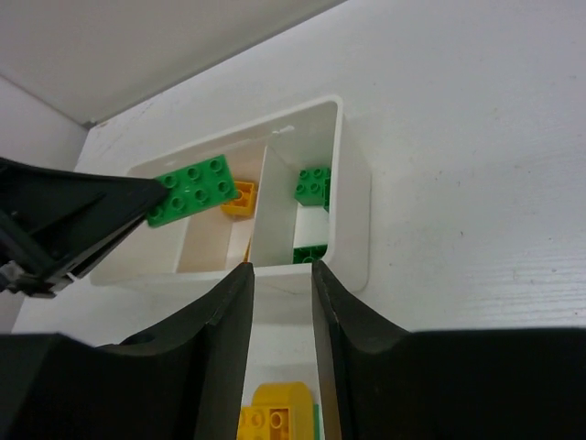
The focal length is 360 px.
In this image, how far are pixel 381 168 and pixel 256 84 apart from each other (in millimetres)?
258

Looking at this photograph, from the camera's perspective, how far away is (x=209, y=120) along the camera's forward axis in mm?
541

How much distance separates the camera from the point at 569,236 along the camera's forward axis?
0.24 metres

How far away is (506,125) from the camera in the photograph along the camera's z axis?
29.2 centimetres

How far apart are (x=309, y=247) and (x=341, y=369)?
10.19 inches

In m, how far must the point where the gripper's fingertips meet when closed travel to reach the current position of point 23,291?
0.14

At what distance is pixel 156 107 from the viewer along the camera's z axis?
0.66m

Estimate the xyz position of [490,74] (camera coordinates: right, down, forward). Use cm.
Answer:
(17.4, -13.1, 31.8)

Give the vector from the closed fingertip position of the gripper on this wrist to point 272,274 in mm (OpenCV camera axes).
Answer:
(-10, 15, 93)

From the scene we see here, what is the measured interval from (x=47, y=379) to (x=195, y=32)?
25.02 inches

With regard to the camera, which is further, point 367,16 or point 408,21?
point 367,16

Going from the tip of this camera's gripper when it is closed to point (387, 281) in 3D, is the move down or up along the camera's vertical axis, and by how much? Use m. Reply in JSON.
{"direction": "down", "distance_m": 0.029}

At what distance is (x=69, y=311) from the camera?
544 mm

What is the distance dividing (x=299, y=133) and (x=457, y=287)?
0.585 feet

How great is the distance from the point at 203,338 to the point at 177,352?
1.5 cm

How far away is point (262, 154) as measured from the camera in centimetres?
35.3

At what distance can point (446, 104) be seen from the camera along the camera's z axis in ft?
1.08

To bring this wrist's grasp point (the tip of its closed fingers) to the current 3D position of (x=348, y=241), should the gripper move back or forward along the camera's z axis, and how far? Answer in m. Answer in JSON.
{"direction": "forward", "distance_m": 0.107}

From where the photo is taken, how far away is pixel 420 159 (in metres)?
0.32

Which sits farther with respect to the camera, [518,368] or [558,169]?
[558,169]

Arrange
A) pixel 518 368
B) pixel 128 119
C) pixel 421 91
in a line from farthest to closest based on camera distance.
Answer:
pixel 128 119, pixel 421 91, pixel 518 368

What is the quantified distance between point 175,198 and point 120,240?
0.162 feet

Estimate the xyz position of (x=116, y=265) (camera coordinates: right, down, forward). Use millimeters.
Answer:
(-192, 46, 388)

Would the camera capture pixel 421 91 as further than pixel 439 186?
Yes

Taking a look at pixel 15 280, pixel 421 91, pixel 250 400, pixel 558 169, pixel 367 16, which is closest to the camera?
pixel 15 280

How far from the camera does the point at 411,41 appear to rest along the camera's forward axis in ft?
1.26

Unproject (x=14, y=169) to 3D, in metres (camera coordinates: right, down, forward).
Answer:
(-0.156, -0.030, 0.199)
